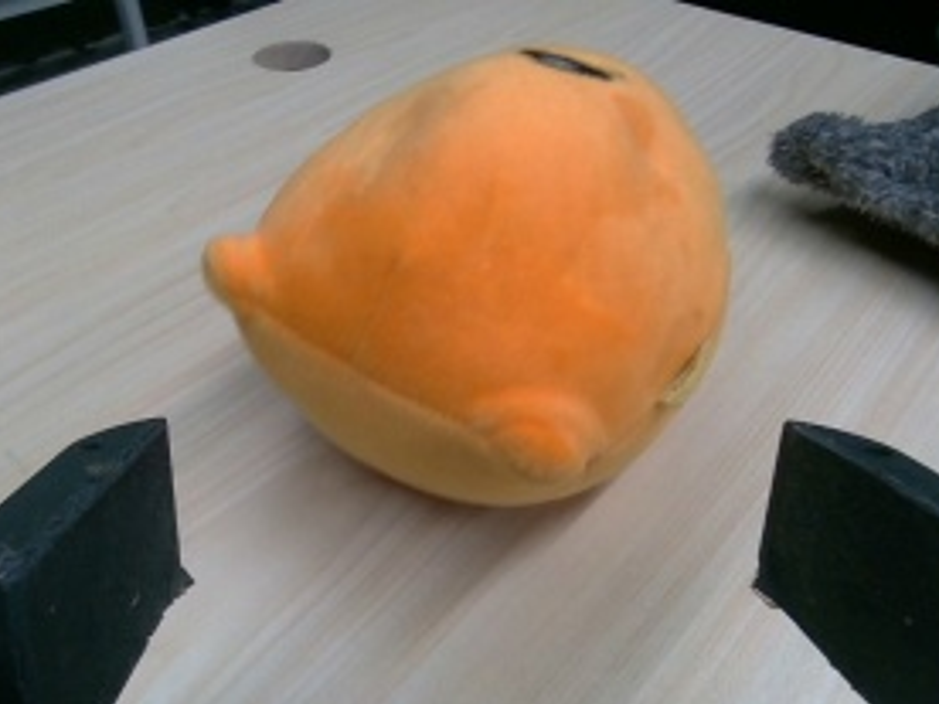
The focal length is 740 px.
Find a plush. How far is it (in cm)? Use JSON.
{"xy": [484, 273], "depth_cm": 16.2}
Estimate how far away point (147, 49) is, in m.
0.480
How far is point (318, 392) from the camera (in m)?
0.186
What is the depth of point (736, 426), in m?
0.248
